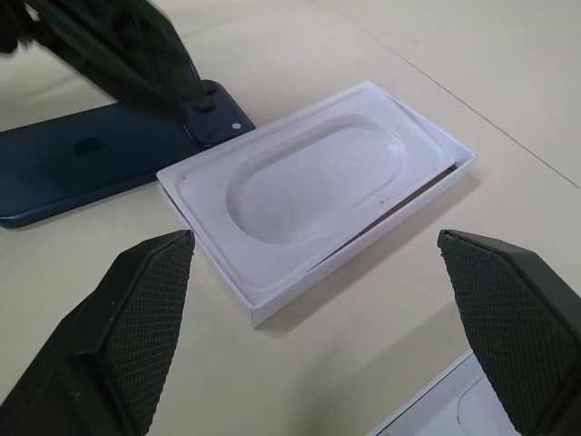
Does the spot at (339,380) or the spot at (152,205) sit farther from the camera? the spot at (152,205)
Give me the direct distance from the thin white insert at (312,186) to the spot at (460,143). 10.5 cm
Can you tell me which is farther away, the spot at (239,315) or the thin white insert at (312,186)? the thin white insert at (312,186)
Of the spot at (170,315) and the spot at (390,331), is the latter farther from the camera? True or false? true
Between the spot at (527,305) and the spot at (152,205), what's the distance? 18.3 cm
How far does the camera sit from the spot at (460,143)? 23.2 cm
